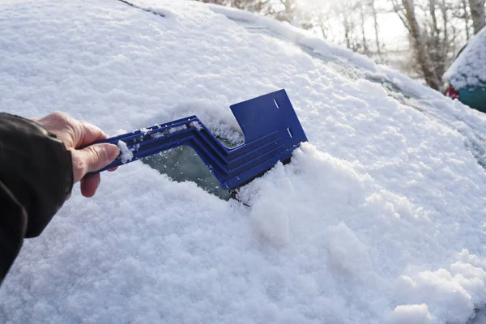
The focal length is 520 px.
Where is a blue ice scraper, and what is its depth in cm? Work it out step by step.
Location: (223, 161)
Endpoints: (98, 142), (304, 132)
Span in pixels = sqrt((304 - 98)^2 + (142 - 132)^2) = 206 px
True span ≈ 23.0 cm
Distance from the camera = focal length * true span / span in pixels = 520 * 23.0 / 206 = 58.1 cm
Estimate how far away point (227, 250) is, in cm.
49.4
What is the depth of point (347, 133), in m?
0.70
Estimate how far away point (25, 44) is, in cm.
70.1
